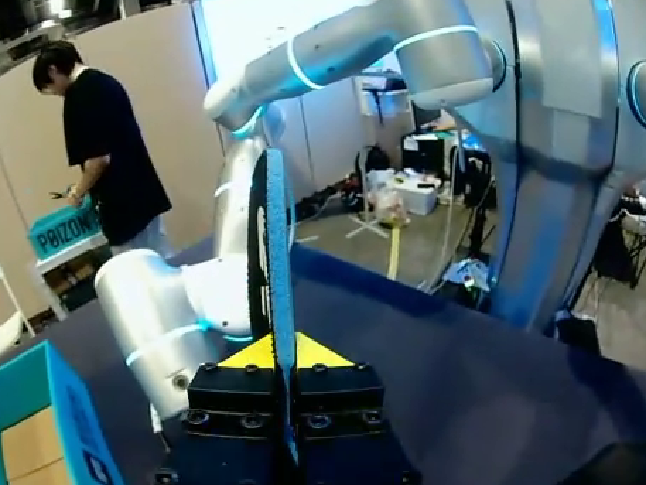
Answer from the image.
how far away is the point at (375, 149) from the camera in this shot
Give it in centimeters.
~273.6 cm

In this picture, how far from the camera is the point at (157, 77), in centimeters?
~143.5 cm

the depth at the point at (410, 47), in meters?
~0.291 m

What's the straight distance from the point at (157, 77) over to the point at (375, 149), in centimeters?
~200.5 cm

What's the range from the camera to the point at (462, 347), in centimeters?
~46.2 cm

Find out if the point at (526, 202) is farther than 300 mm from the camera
yes

